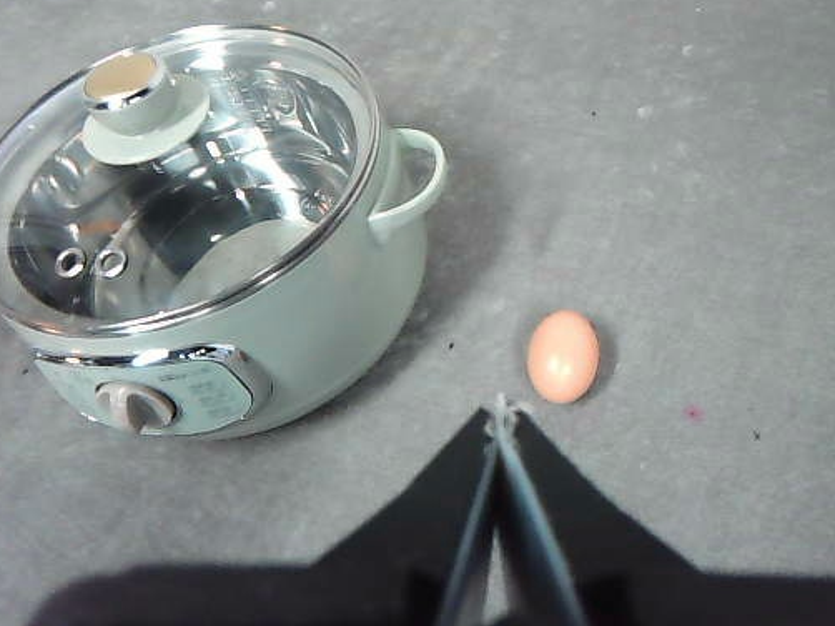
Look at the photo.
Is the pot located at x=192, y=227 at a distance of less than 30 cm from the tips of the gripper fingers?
Nope

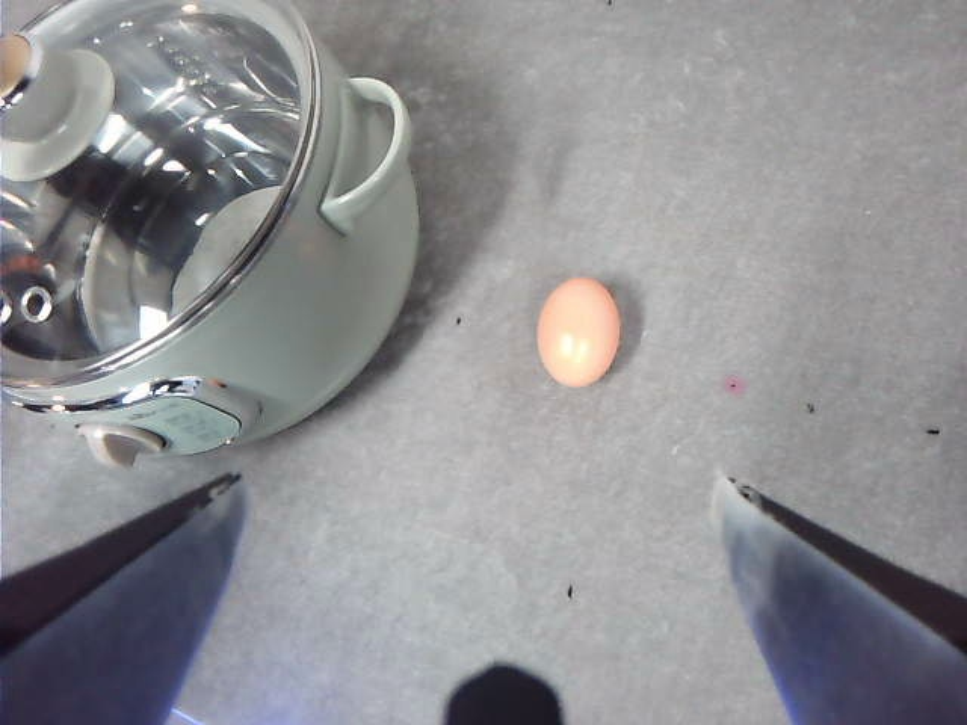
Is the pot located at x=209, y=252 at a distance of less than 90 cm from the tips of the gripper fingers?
Yep

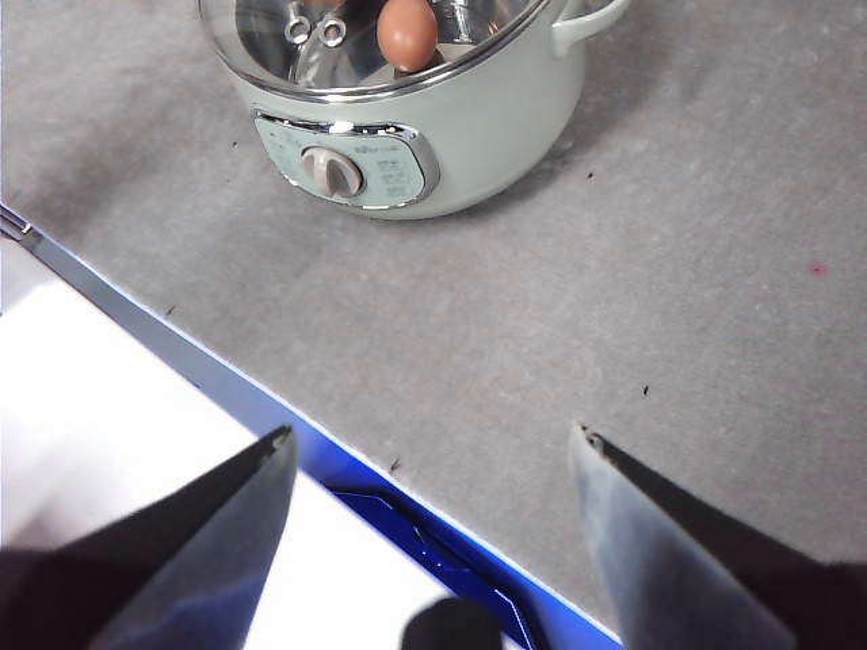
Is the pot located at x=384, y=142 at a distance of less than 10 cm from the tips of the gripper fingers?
Nope

